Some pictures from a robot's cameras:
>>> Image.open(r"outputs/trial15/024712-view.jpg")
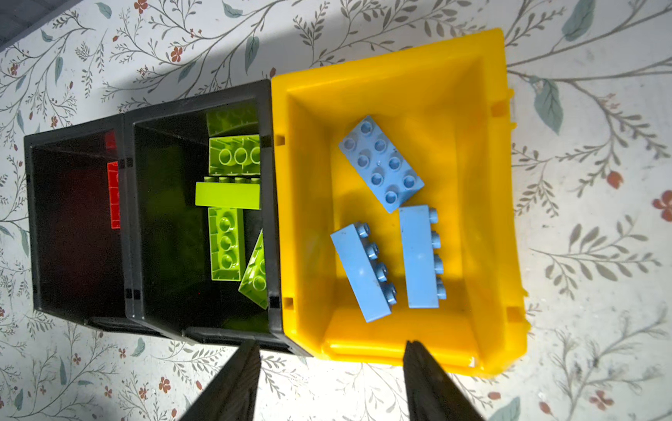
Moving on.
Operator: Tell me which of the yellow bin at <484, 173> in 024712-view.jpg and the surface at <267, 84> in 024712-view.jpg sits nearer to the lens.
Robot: yellow bin at <484, 173> in 024712-view.jpg
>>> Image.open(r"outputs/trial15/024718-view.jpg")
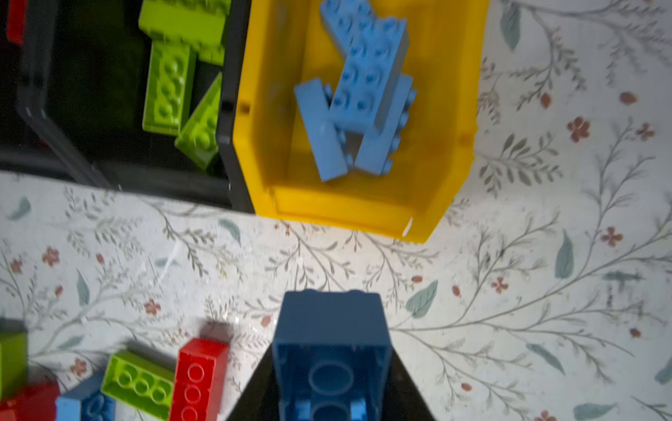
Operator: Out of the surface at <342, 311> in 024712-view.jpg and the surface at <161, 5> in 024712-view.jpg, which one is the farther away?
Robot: surface at <161, 5> in 024712-view.jpg
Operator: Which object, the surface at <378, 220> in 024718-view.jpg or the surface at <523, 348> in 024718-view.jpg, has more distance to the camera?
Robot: surface at <523, 348> in 024718-view.jpg
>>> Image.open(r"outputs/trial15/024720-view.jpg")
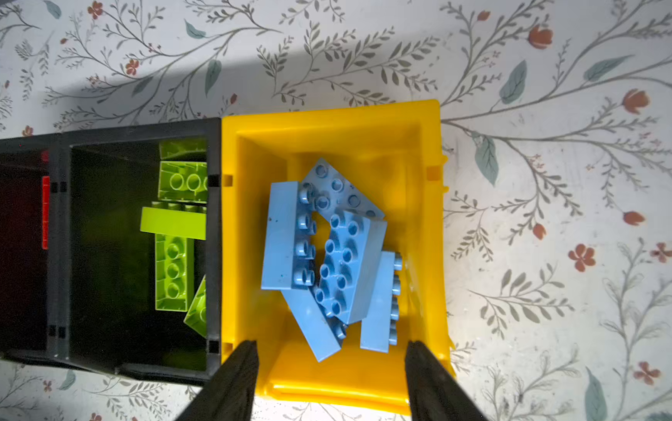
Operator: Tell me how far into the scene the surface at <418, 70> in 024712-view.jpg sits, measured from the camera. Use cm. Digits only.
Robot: 13.1
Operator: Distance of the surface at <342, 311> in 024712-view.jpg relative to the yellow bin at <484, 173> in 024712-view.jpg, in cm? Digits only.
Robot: 13.9
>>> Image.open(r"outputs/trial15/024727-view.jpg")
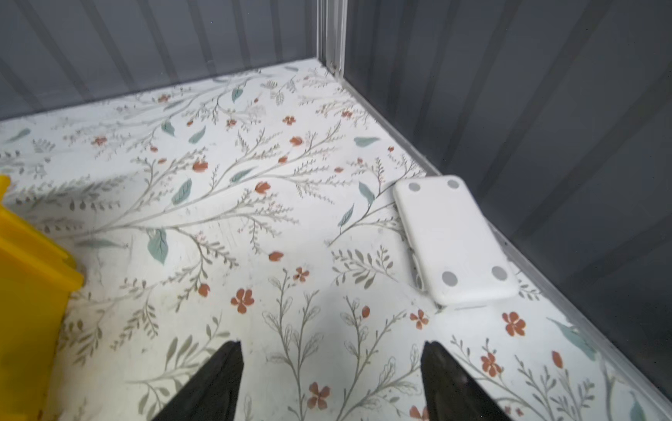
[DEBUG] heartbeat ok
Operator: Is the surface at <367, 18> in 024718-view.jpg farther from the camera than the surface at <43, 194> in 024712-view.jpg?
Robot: No
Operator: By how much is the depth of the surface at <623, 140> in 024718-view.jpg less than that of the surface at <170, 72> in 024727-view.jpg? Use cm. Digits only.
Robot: 18.4
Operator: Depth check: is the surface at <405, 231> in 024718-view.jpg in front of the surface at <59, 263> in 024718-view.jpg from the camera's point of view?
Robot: Yes
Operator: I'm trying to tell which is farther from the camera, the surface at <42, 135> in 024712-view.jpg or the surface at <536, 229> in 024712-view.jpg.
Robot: surface at <42, 135> in 024712-view.jpg
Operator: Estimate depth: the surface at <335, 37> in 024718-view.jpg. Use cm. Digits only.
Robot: 19.4
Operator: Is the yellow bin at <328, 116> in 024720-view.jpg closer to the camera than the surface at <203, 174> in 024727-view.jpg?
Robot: Yes
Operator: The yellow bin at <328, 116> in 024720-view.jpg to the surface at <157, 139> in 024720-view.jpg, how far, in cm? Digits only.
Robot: 10.7
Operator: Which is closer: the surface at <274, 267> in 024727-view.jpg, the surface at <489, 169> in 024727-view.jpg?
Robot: surface at <274, 267> in 024727-view.jpg
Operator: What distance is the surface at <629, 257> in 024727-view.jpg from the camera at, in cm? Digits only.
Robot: 19.2
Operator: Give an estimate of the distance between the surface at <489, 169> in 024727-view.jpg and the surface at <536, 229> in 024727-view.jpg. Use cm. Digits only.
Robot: 6.8
